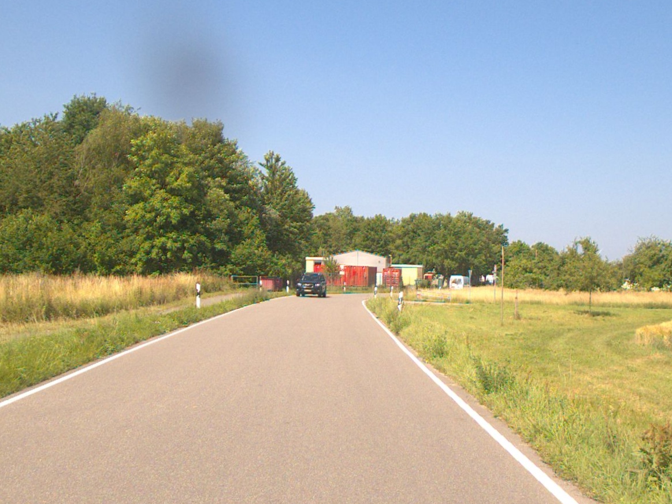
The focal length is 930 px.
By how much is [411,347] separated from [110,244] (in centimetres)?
5483

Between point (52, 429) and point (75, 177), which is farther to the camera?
point (75, 177)

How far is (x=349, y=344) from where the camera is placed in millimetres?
21317

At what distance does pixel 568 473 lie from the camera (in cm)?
727

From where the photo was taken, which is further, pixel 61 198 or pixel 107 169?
pixel 107 169

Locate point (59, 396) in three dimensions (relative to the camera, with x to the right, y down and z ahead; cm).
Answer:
(-349, 173, 1181)

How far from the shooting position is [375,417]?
10.2 m

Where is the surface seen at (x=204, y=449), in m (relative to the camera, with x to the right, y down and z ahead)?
(-1.15, 1.64, 8.14)

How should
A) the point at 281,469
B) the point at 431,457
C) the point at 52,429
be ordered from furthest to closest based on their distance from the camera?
the point at 52,429 > the point at 431,457 > the point at 281,469

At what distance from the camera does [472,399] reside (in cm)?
1203

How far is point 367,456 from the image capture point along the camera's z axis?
7.85 meters

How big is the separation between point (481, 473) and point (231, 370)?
8.14m

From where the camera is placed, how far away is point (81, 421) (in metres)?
9.73

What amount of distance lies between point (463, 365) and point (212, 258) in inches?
2473

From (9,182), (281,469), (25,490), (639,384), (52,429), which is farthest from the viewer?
(9,182)

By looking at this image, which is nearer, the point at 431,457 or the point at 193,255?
the point at 431,457

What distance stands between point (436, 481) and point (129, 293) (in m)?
36.1

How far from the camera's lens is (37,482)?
686 centimetres

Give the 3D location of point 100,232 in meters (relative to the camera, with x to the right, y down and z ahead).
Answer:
(-18.49, -1.46, 74.04)

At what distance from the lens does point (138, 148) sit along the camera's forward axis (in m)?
76.7

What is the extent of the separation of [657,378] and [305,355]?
8.99m

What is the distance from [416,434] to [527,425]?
1124 millimetres

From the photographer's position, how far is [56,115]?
79.8 meters
